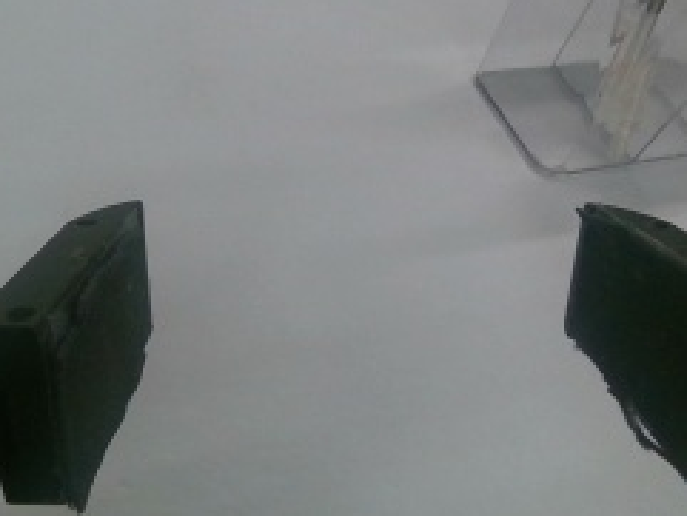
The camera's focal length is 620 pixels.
* **point (x=594, y=44) observed depth:** 205 millimetres
* **point (x=426, y=312) observed depth:** 187 millimetres
* **point (x=240, y=126) observed depth:** 212 millimetres
* **point (x=161, y=491) observed depth:** 142 millimetres
